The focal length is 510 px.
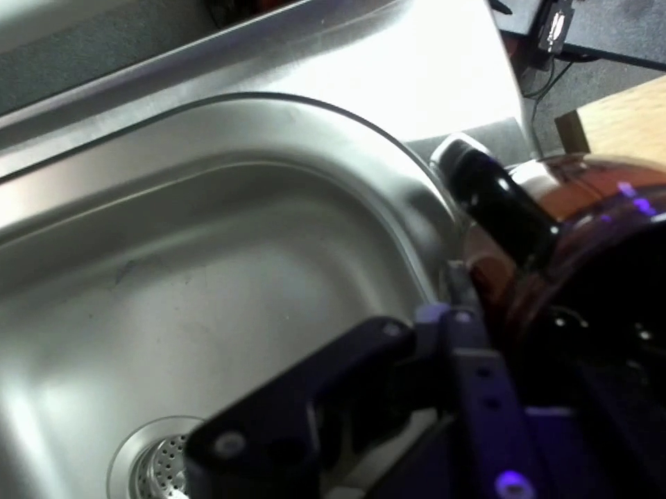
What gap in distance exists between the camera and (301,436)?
9.1 centimetres

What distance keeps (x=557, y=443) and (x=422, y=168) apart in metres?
0.177

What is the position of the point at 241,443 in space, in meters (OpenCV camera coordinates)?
(-0.015, 0.033, 0.087)

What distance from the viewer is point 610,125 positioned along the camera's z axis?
0.774 ft

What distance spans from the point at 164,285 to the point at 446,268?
28.8cm

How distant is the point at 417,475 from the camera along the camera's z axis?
8.2 centimetres

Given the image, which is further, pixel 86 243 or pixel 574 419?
pixel 86 243

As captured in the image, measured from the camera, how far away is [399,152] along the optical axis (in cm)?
25.0

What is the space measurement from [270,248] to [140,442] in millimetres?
178

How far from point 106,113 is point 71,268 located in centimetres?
17.4

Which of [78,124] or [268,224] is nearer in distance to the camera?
[78,124]

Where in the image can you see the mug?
(621,190)

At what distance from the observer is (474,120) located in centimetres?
26.2

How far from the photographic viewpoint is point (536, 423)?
9.2cm

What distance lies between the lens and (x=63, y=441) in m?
0.394

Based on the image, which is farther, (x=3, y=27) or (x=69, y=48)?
(x=69, y=48)

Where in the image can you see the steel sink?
(227,284)

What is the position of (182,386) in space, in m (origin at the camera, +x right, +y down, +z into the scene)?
(-0.114, 0.105, 0.400)

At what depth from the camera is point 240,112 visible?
0.248 m
